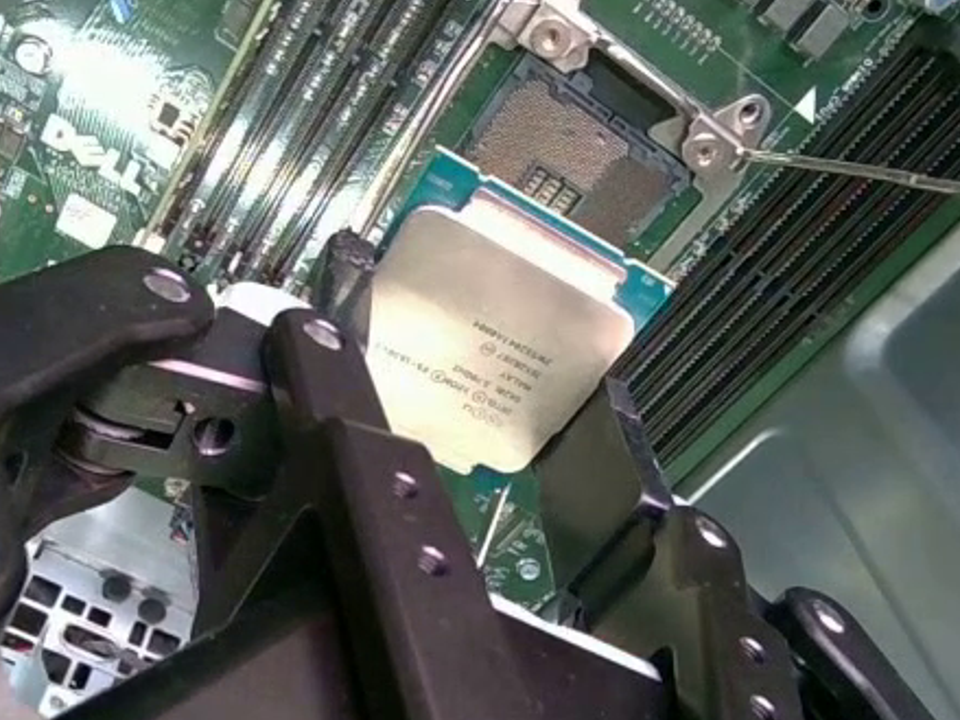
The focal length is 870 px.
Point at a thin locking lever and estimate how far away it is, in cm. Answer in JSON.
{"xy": [880, 173], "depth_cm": 20.5}
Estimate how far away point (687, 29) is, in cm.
19.4
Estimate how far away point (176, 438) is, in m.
0.104
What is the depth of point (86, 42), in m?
0.201
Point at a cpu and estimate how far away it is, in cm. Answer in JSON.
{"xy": [499, 349], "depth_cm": 14.7}
